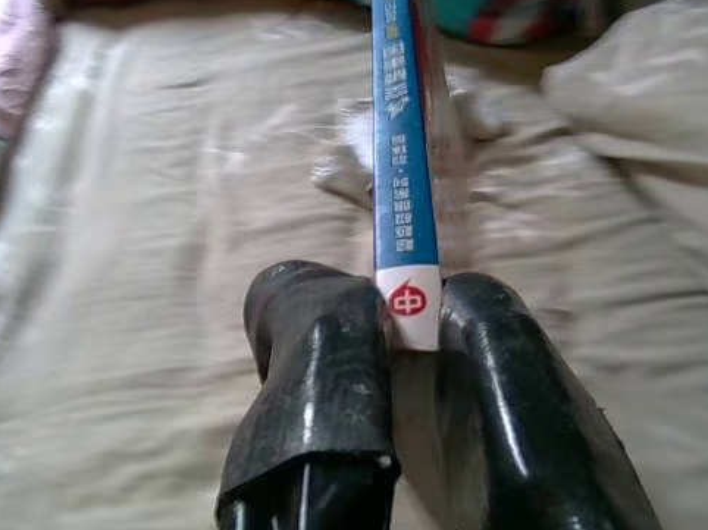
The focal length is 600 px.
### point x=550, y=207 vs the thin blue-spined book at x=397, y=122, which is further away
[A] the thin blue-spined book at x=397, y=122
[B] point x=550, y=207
B

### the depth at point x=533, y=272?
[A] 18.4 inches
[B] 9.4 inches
A

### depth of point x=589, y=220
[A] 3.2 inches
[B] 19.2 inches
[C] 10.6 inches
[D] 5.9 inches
B

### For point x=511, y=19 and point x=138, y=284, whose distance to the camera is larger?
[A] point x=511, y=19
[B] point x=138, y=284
A

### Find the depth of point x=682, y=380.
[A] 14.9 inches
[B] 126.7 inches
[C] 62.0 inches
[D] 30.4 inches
A

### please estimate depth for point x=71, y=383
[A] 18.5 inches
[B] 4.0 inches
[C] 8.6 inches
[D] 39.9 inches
A

